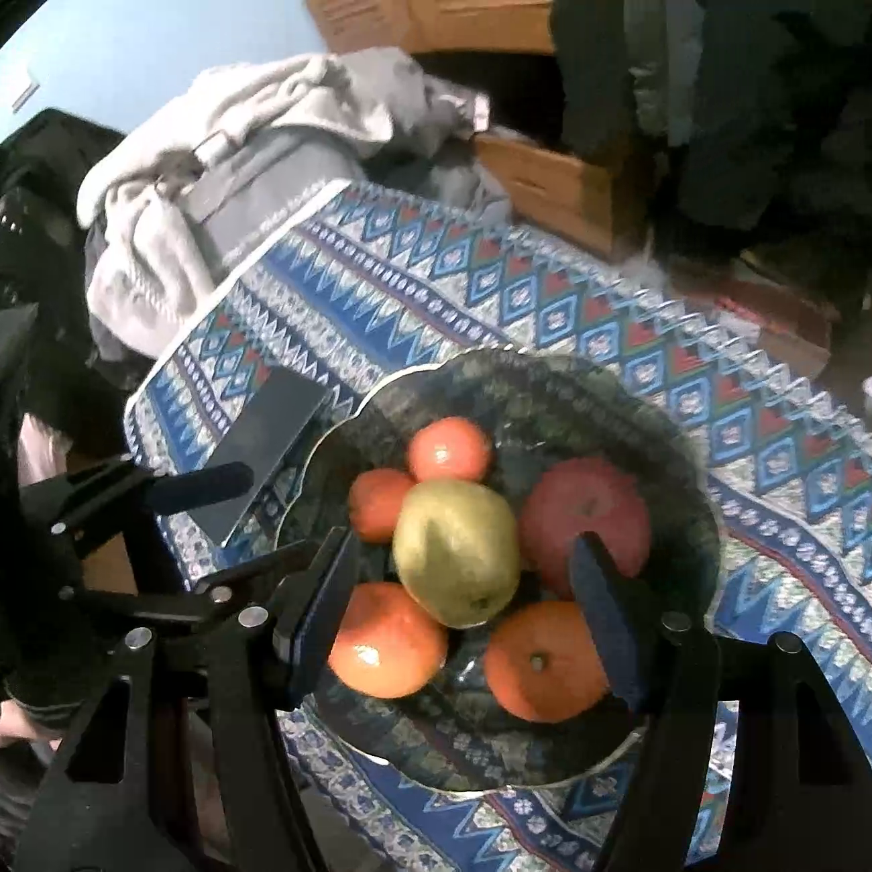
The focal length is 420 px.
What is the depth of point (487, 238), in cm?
31.3
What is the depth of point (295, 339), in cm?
35.9
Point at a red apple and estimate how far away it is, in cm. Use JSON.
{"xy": [583, 495], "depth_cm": 18.1}
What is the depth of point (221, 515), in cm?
29.0
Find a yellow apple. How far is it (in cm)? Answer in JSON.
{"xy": [457, 540], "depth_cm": 18.0}
